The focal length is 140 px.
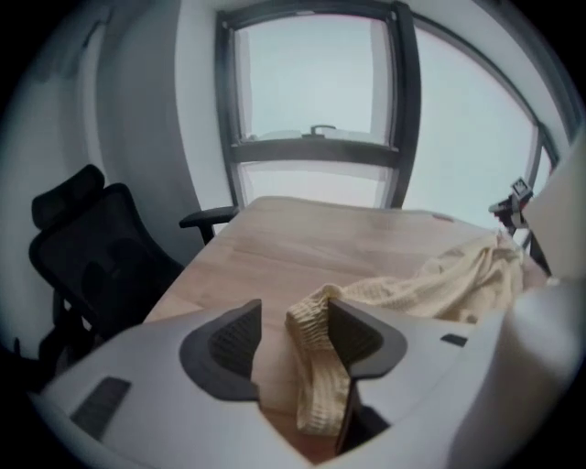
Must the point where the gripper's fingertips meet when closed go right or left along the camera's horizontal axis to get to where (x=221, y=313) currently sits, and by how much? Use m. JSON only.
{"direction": "left", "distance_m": 0.055}

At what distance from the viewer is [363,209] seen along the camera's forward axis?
391mm

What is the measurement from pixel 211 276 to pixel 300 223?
8.50 inches

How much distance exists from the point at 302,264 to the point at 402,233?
0.267 m

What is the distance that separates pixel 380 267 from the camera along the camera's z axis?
20.8cm

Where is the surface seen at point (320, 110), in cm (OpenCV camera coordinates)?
(12.8, -60.3, 54.1)

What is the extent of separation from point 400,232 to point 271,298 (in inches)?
12.93

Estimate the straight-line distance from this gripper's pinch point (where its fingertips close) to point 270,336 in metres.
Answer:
0.074

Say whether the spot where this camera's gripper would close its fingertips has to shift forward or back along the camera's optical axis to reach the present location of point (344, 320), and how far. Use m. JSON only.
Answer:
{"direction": "back", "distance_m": 0.029}

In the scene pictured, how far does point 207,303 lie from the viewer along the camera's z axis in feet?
0.511

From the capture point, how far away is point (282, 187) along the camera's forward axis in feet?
2.548

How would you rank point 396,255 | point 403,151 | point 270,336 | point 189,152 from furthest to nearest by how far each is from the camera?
point 403,151, point 189,152, point 396,255, point 270,336

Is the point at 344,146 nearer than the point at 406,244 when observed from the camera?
No

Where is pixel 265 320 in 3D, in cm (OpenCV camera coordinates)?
(-3.3, 10.4, 14.5)

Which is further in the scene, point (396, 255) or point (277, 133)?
point (277, 133)

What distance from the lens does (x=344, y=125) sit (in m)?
0.564

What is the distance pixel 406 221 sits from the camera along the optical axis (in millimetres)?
335

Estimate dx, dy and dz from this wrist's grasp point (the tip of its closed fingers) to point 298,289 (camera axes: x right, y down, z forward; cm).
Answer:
(-0.2, 2.6, 7.1)

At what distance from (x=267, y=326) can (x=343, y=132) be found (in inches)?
31.78

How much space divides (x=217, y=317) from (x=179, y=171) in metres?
0.648

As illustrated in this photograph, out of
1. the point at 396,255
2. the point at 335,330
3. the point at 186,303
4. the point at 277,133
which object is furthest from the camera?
the point at 277,133

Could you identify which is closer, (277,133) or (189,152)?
(189,152)

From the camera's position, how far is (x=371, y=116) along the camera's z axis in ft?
1.661

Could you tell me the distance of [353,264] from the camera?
0.217 m

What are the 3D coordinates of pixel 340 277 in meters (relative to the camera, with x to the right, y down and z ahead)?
(0.070, 0.068, 0.197)

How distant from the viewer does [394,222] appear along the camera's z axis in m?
0.329

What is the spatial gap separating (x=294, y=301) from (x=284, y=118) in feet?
2.625
